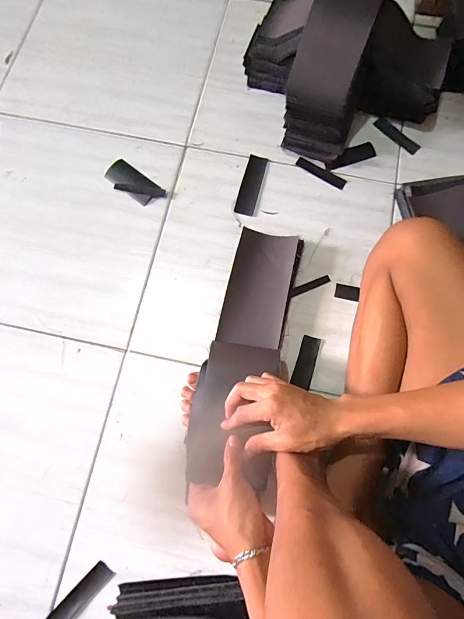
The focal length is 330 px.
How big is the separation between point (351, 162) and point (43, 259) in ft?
1.91

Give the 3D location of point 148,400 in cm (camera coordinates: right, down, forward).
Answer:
(-13.2, 14.4, 52.2)

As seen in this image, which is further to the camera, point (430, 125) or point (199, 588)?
point (430, 125)

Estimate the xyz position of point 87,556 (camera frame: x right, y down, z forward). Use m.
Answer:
(-0.205, 0.351, 0.472)

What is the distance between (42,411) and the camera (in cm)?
52.3

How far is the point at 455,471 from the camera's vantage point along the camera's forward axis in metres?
0.38

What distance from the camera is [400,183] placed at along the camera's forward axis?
602mm

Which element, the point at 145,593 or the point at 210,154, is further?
the point at 210,154

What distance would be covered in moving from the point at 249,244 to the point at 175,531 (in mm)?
461

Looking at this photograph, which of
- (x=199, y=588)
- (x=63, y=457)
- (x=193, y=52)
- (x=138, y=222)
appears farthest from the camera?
(x=193, y=52)

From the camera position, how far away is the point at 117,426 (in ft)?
1.69

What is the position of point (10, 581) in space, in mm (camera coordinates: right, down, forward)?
(-312, 382, 466)

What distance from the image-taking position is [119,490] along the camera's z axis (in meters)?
0.49

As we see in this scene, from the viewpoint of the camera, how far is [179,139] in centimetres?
63.3

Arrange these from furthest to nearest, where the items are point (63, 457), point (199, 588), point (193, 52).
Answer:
point (193, 52) → point (63, 457) → point (199, 588)

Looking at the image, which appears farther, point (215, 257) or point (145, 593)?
point (215, 257)

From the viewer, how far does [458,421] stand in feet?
1.07

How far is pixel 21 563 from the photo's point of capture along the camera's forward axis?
1.544 ft

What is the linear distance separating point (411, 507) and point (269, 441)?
0.19m

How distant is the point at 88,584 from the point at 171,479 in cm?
17.0

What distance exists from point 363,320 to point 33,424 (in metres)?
0.53

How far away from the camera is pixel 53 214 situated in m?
0.59

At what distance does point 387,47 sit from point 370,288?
0.47 metres
